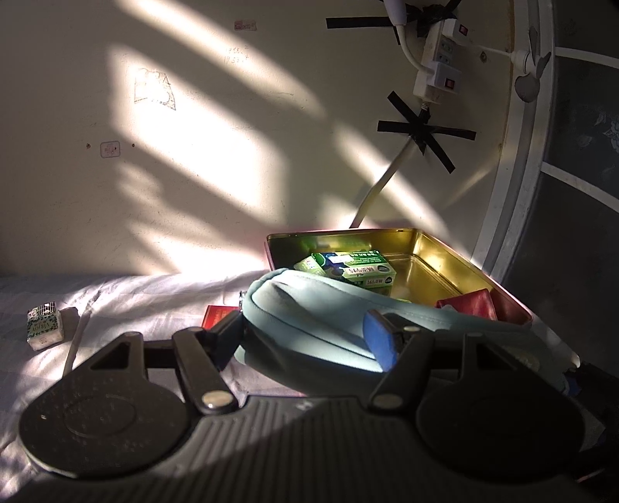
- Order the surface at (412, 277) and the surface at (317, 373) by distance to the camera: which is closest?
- The surface at (317, 373) is in front.
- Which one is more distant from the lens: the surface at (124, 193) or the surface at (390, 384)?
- The surface at (124, 193) is the farther one.
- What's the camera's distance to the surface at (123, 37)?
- About 11 inches from the camera.
